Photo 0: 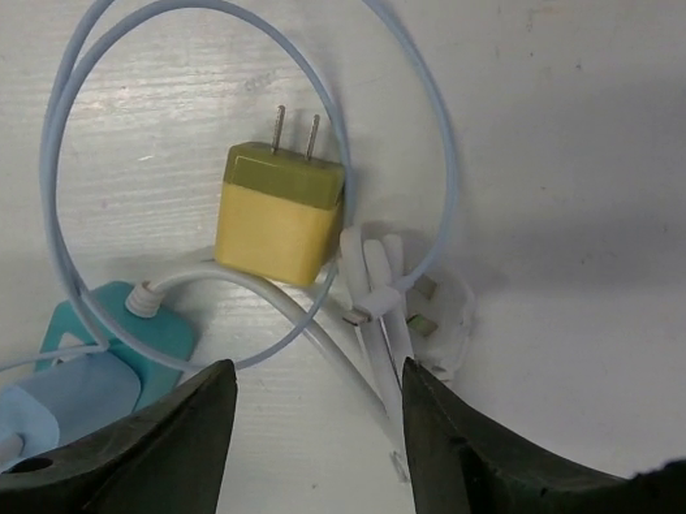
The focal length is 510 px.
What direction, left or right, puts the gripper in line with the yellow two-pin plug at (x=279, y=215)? That's left.
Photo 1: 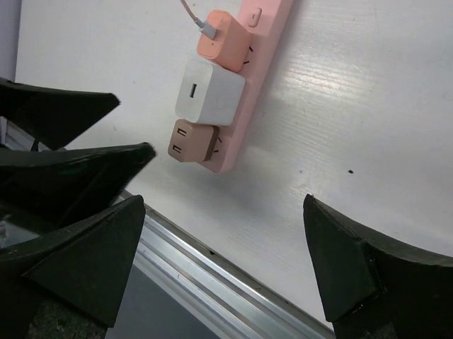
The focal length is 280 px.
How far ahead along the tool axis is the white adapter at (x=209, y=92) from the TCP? 12.6 cm along the approach axis.
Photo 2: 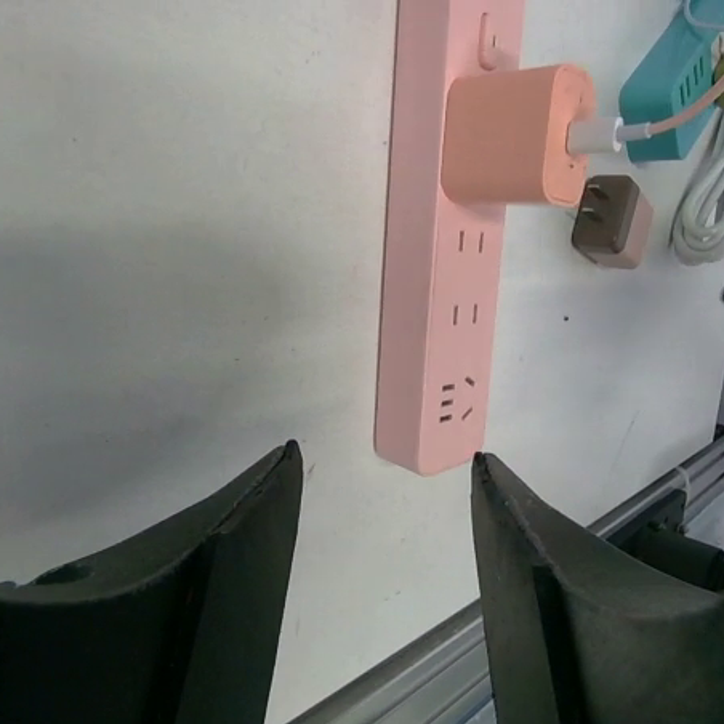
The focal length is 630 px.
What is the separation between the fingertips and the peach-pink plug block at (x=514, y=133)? Approximately 11.7 cm.
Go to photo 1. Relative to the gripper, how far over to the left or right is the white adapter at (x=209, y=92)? It comes to 1.6 cm to the left.
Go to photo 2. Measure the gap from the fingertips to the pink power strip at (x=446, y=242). Close to 10.8 cm.
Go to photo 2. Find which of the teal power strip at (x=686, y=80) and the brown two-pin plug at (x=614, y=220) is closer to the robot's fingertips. The brown two-pin plug is nearer.
